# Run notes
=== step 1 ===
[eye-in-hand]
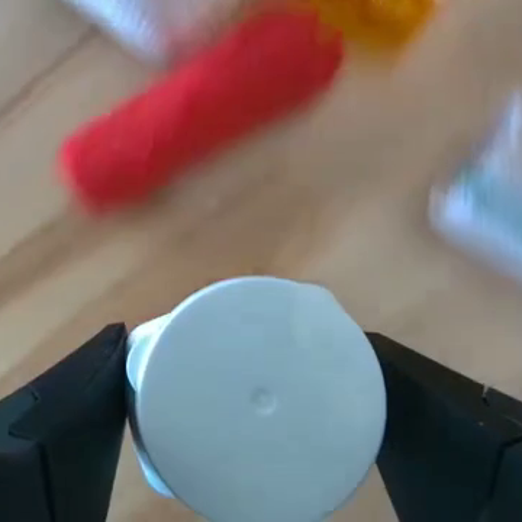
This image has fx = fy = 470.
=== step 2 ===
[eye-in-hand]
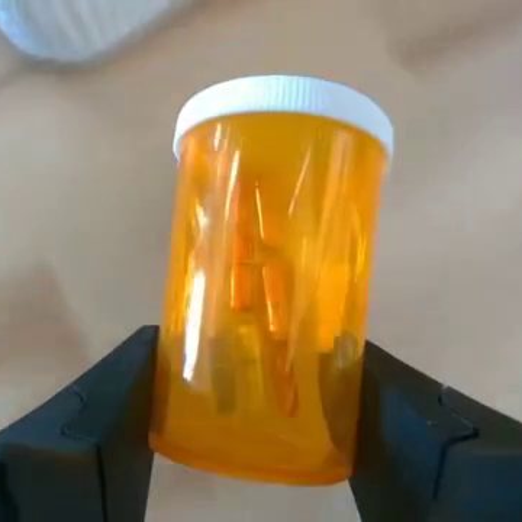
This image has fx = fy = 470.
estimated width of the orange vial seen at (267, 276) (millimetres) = 37
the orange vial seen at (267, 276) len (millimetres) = 67
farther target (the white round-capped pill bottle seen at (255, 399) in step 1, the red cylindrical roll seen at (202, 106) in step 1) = red cylindrical roll
